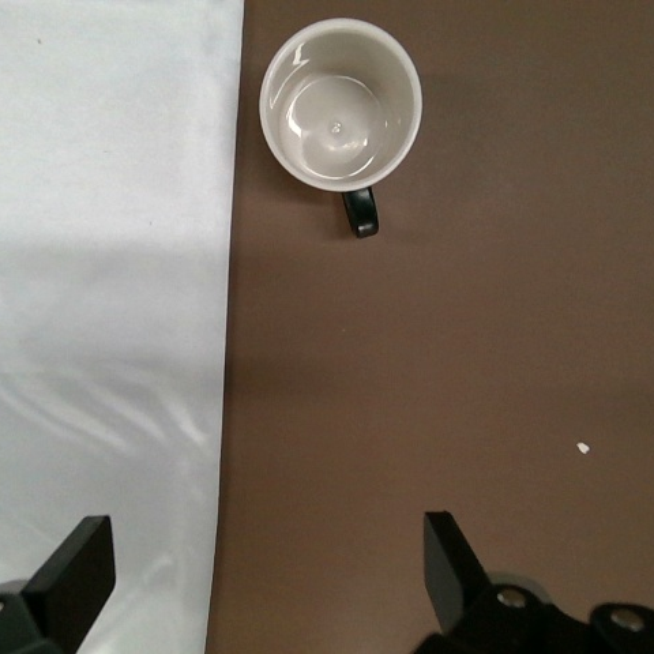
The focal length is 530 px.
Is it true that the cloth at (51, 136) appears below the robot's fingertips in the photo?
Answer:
No.
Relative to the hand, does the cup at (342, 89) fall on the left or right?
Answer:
Right.
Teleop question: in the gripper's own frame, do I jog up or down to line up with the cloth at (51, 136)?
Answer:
Move the gripper up.
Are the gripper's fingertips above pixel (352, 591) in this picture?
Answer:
Yes.
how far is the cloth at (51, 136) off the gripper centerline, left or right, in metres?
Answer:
About 0.177 metres to the left, I think.
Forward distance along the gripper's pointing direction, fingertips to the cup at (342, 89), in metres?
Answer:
It's 0.243 metres.
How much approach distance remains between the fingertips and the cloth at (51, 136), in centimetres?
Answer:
Something like 25.2 centimetres.
